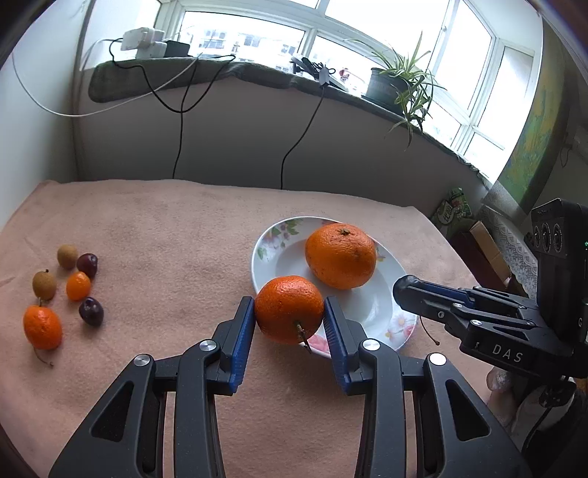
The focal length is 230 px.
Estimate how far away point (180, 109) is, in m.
0.33
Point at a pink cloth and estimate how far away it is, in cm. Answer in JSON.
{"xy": [165, 228], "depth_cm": 23.0}
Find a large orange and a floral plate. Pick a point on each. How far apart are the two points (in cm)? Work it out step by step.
Large orange: pixel (340, 256), depth ≈ 19.8 cm
Floral plate: pixel (268, 254), depth ≈ 21.5 cm
Difference in the image plane ≈ 6.5 cm
Depth difference = 21.5 - 19.8 = 1.7 cm
Straight-line distance = √(difference in the image plane² + depth difference²) = √(6.5² + 1.7²) = 6.7 cm
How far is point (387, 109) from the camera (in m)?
0.48
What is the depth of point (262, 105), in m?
0.38
